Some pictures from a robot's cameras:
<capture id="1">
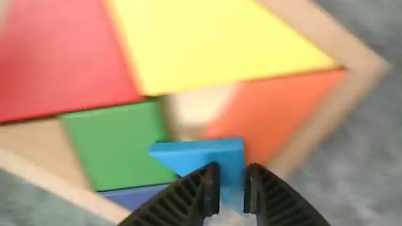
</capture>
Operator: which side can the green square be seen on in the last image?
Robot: left
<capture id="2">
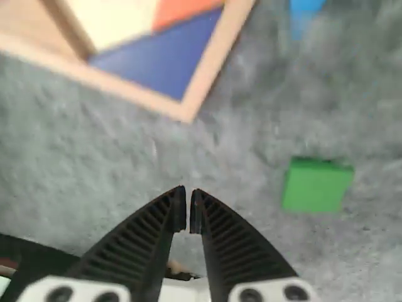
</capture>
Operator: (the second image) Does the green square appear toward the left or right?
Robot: right
